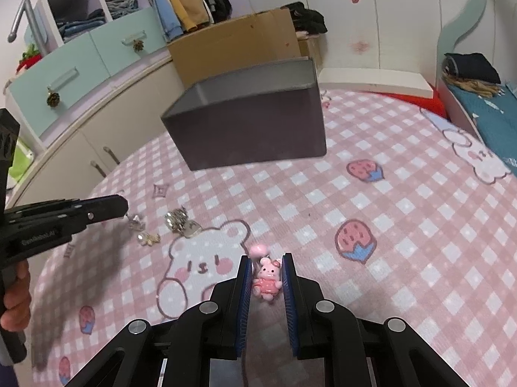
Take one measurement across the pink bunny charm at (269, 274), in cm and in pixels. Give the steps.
Actual span ~ 2.3 cm
Edge pixels: (262, 298), (275, 260)
Span in the image = sqrt((275 - 262)**2 + (298 - 260)**2) = 40 px
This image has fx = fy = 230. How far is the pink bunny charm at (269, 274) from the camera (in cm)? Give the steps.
Depth = focal length * actual span / span in the image = 230 * 2.3 / 40 = 13.2 cm
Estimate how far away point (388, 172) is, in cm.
17.0
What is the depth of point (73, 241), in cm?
22.3
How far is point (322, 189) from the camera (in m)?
0.17
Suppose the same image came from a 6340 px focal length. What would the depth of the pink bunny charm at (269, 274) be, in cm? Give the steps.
Depth = focal length * actual span / span in the image = 6340 * 2.3 / 40 = 364.5 cm
